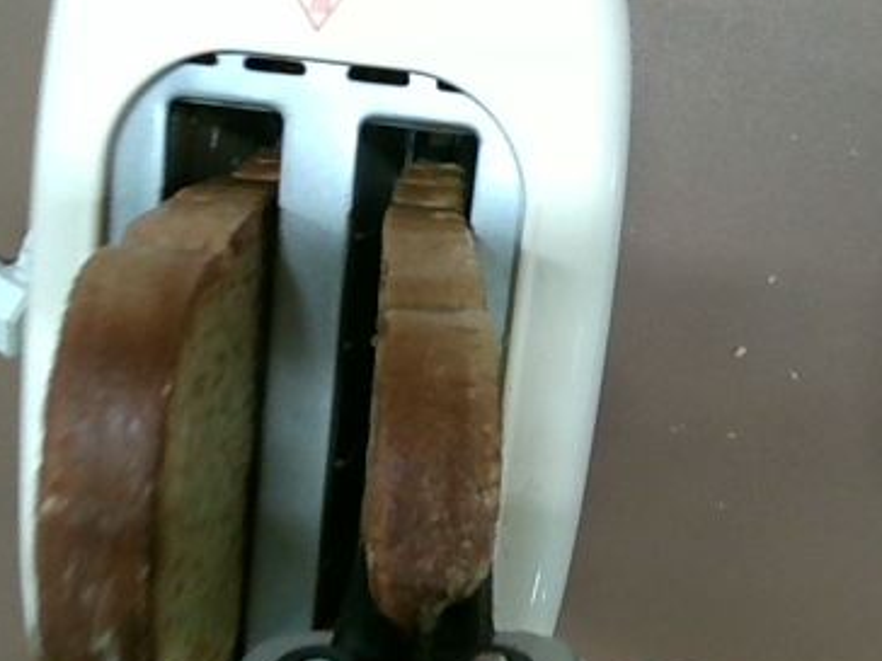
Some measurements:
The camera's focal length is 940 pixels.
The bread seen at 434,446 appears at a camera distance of 12.6 cm.
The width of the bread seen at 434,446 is 1.9 cm.
